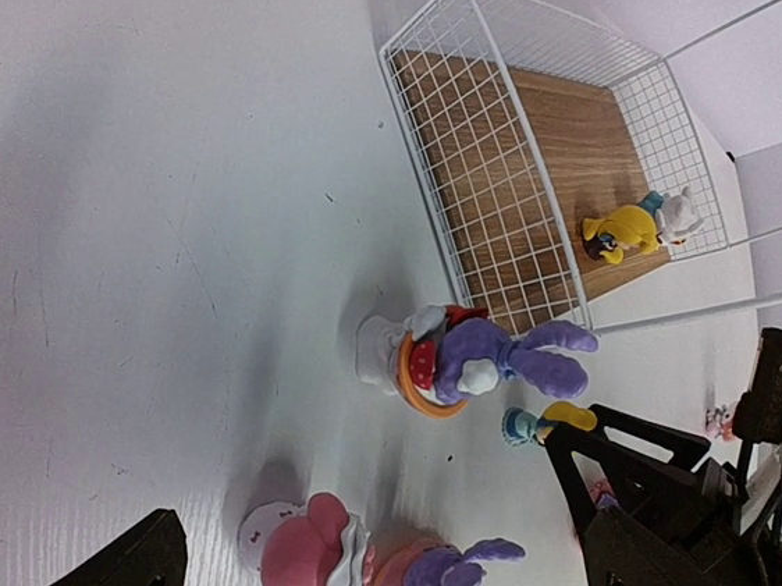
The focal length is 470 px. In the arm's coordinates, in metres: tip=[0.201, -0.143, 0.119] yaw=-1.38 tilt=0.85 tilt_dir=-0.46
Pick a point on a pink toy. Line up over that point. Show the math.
Pink toy: pixel (312, 554)
Going straight down, the gripper lands at: (228, 466)
Gap right in the image ≈ 0.015 m
Gap up in the image ≈ -0.025 m
Image right, in the arm's axes = (cos(yaw), sin(yaw)) = (cos(-1.38), sin(-1.38)) = (0.190, -0.982)
Image up, in the arm's axes = (-sin(yaw), cos(yaw)) = (0.982, 0.190)
Move = gap right * image right + gap up * image up = 0.015 * (0.190, -0.982) + (-0.025) * (0.982, 0.190) = (-0.022, -0.019) m
Target = tip + move = (0.201, -0.143) + (-0.022, -0.019) = (0.179, -0.162) m
Distance to move = sqrt((-0.022)^2 + (-0.019)^2) = 0.029 m
Lined up to begin with (within 0.02 m)? 0.029 >= 0.02, so no
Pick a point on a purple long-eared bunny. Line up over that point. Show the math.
Purple long-eared bunny: pixel (443, 582)
Going straight down, the gripper lands at: (228, 466)
Gap right in the image ≈ 0.070 m
Gap up in the image ≈ -0.047 m
Image right, in the arm's axes = (cos(yaw), sin(yaw)) = (cos(-1.38), sin(-1.38)) = (0.190, -0.982)
Image up, in the arm's axes = (-sin(yaw), cos(yaw)) = (0.982, 0.190)
Move = gap right * image right + gap up * image up = 0.070 * (0.190, -0.982) + (-0.047) * (0.982, 0.190) = (-0.033, -0.078) m
Target = tip + move = (0.201, -0.143) + (-0.033, -0.078) = (0.168, -0.221) m
Distance to move = sqrt((-0.033)^2 + (-0.078)^2) = 0.085 m
Lined up to begin with (within 0.02 m)? 0.085 >= 0.02, so no
